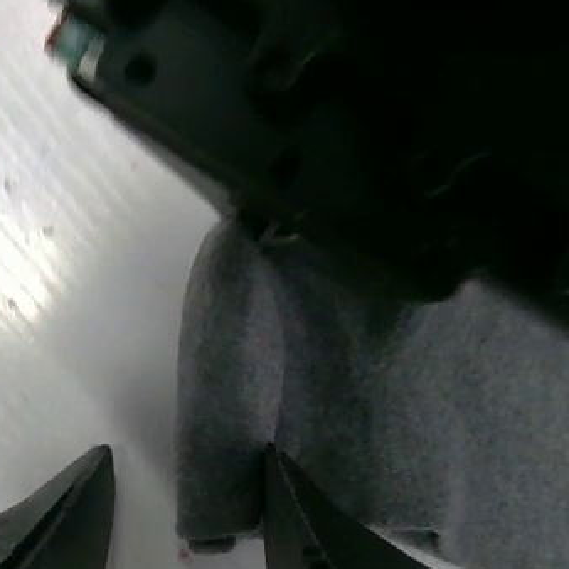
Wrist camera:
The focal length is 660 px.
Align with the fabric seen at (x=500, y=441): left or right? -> right
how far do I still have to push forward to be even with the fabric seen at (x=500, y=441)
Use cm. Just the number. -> 2.4
